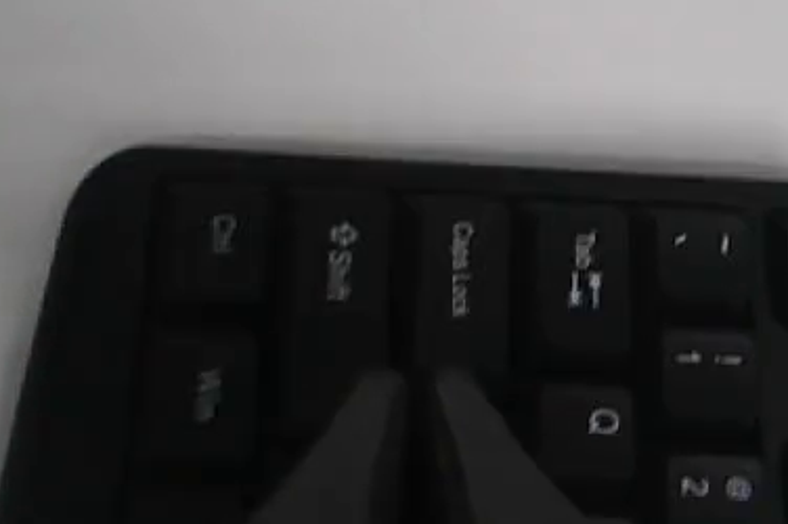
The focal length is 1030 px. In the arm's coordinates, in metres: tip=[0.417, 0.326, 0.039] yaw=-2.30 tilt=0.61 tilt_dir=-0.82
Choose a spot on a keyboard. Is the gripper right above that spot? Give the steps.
Keyboard: pixel (707, 353)
Spot straight below the gripper: (385, 489)
Offset right in the image ≈ 0.047 m
Offset up in the image ≈ 0.021 m
Image right, in the arm's axes = (cos(yaw), sin(yaw)) = (cos(-2.30), sin(-2.30)) = (-0.666, -0.746)
Image up, in the arm's axes = (-sin(yaw), cos(yaw)) = (0.746, -0.666)
Move = offset right × image right + offset up × image up = 0.047 × (-0.666, -0.746) + 0.021 × (0.746, -0.666) = (-0.016, -0.049) m
Goal = tip + move = (0.417, 0.326) + (-0.016, -0.049) = (0.401, 0.277) m
Distance to move = √((-0.016)² + (-0.049)²) = 0.052 m
Lined up (within 0.02 m)? 0.052 ≥ 0.02, so no
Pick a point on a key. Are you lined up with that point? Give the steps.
Key: pixel (460, 307)
Spot straight below the gripper: (385, 489)
Offset right in the image ≈ 0.009 m
Offset up in the image ≈ 0.027 m
Image right, in the arm's axes = (cos(yaw), sin(yaw)) = (cos(-2.30), sin(-2.30)) = (-0.666, -0.746)
Image up, in the arm's axes = (-sin(yaw), cos(yaw)) = (0.746, -0.666)
Move = offset right × image right + offset up × image up = 0.009 × (-0.666, -0.746) + 0.027 × (0.746, -0.666) = (0.014, -0.025) m
Goal = tip + move = (0.417, 0.326) + (0.014, -0.025) = (0.431, 0.301) m
Distance to move = √(0.014² + (-0.025)²) = 0.029 m
Lined up (within 0.02 m)? 0.029 ≥ 0.02, so no
